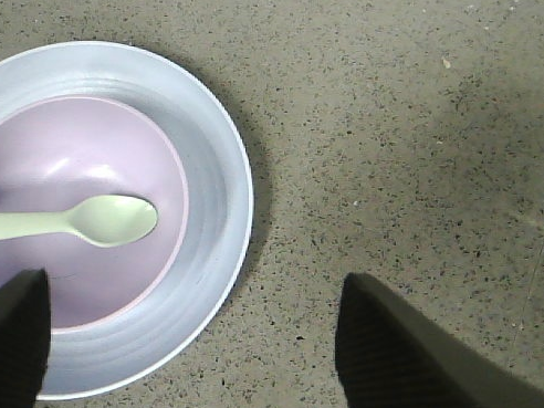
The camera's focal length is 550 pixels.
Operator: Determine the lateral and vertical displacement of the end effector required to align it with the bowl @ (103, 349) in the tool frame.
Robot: left 54 millimetres, down 139 millimetres
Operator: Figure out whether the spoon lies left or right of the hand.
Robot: left
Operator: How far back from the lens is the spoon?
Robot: 336 millimetres
